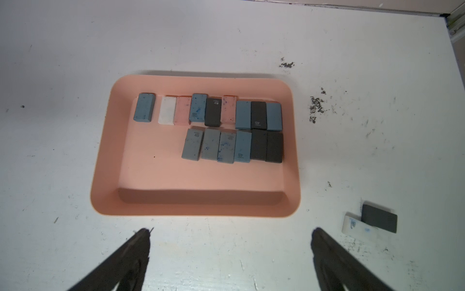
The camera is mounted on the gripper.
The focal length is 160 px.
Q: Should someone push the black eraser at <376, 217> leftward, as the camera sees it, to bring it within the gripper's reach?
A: yes
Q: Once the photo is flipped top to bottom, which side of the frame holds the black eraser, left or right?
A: right
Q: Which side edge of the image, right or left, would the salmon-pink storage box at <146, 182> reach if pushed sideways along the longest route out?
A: right
